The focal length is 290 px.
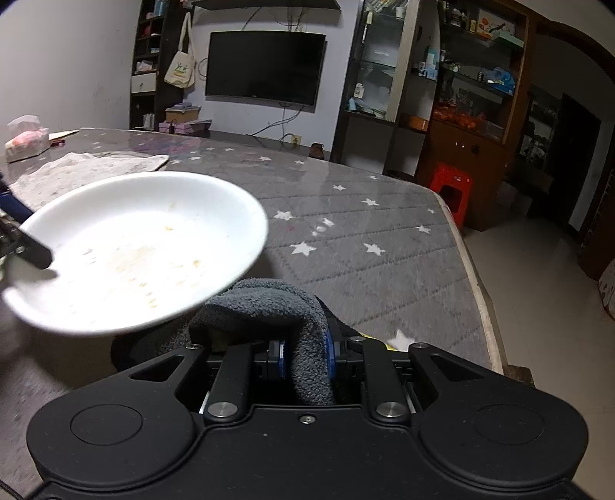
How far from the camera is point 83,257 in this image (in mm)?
196

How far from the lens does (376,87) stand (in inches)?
64.83

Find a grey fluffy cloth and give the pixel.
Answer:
[269, 308]

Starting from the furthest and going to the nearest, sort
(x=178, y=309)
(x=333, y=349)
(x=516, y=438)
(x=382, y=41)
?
(x=382, y=41)
(x=178, y=309)
(x=333, y=349)
(x=516, y=438)

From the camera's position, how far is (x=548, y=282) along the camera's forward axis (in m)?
1.772

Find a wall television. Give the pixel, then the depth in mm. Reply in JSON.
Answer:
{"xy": [265, 67], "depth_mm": 2006}

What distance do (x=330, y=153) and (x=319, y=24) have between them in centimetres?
113.1

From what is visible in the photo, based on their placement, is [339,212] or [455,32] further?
[455,32]

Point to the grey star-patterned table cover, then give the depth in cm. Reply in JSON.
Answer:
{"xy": [365, 246], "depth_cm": 29.7}

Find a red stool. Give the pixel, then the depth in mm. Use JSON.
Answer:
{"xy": [452, 192], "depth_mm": 1863}

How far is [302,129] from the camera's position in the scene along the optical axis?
2.250 meters

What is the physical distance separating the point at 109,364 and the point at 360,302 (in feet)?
0.610

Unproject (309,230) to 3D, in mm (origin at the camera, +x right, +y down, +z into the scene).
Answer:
(3, -26, 309)

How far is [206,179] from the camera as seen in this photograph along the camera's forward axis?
274 millimetres

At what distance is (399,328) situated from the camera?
202mm

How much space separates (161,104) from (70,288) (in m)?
2.697

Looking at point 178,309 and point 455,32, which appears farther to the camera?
point 455,32

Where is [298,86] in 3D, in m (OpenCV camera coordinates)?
(-0.069, -1.360, 2.049)

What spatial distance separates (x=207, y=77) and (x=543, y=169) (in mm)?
4509

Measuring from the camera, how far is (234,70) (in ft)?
6.799

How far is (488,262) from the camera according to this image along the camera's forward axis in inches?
71.57
